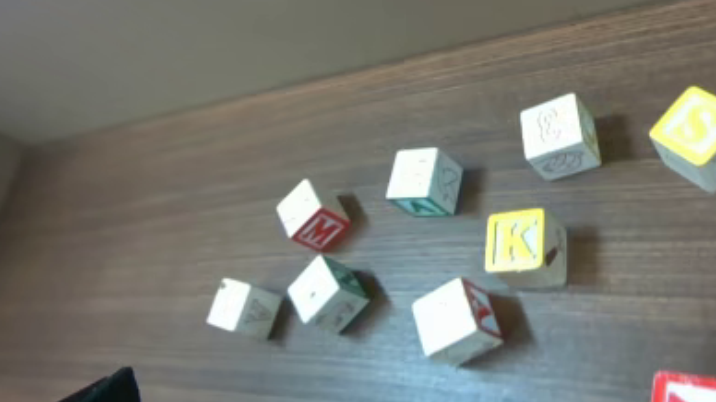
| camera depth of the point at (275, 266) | 16.8 inches |
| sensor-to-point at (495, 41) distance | 14.9 inches |
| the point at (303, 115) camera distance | 18.8 inches |
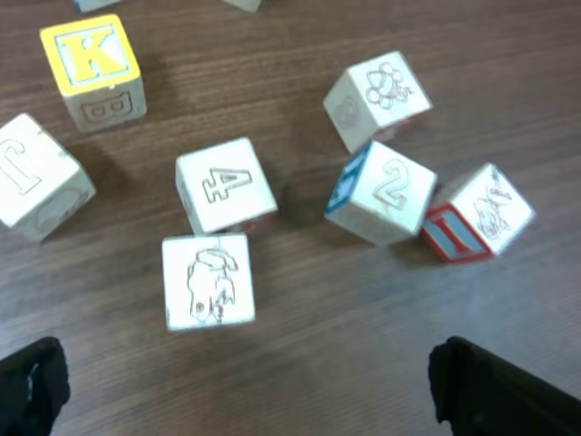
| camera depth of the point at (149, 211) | 6.4 inches |
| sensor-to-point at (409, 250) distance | 7.6 inches |
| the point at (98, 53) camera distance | 5.6 inches |
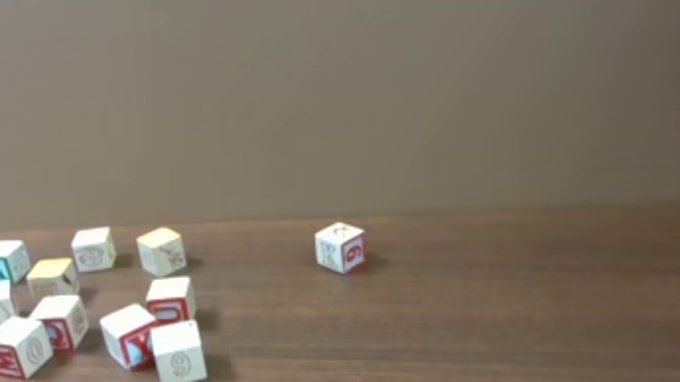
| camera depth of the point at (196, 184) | 25.3 inches |
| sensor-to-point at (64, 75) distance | 23.8 inches |
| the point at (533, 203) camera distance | 24.8 inches |
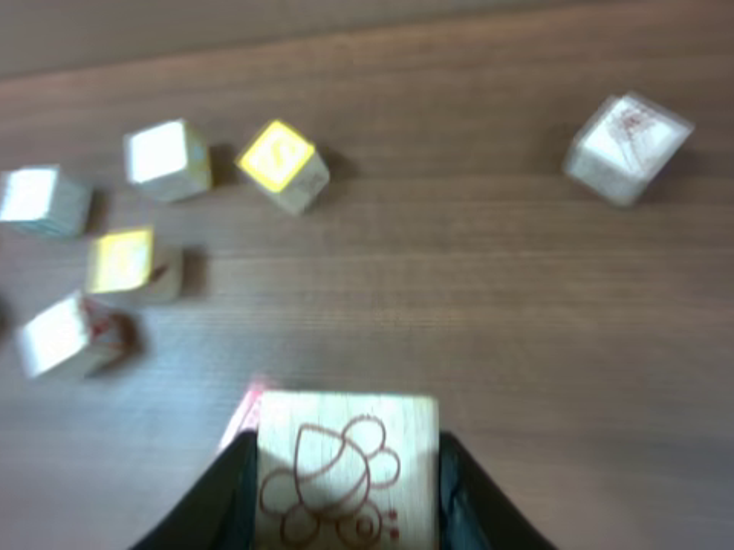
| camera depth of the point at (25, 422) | 10.5 inches |
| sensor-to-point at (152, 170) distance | 10.2 inches |
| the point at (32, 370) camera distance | 10.9 inches |
